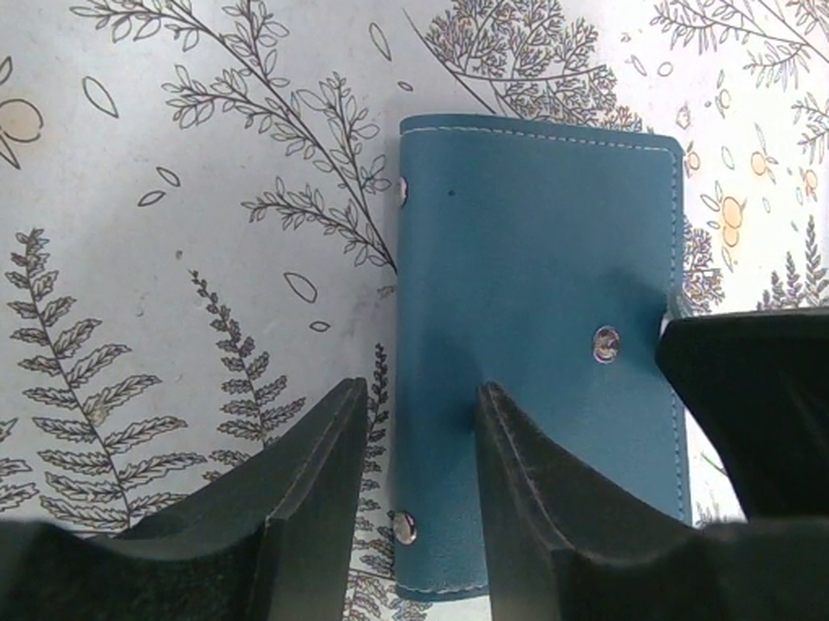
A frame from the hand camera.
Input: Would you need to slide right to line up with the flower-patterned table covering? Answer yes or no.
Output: No.
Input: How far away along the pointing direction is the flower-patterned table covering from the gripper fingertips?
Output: 2.6 centimeters.
